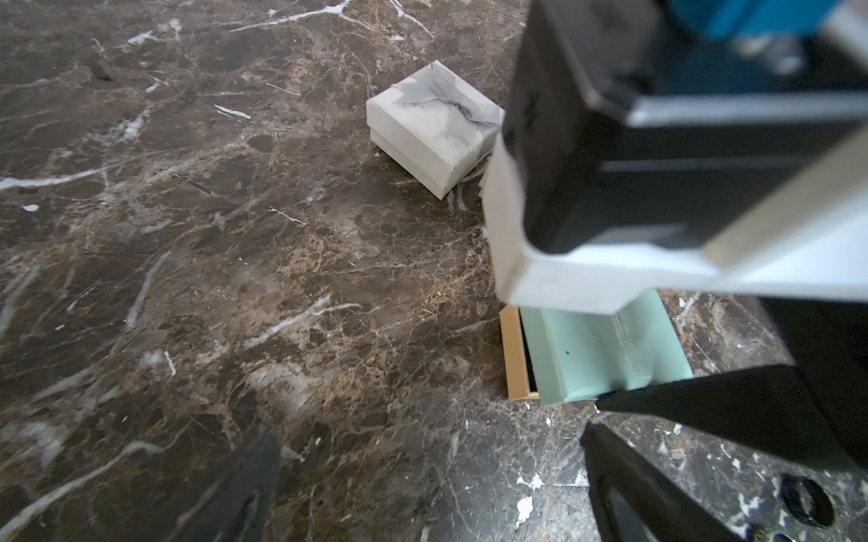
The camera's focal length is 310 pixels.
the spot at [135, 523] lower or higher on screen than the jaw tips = lower
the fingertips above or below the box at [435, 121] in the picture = below
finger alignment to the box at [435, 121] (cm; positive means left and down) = [+0, -8]
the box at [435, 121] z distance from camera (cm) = 20
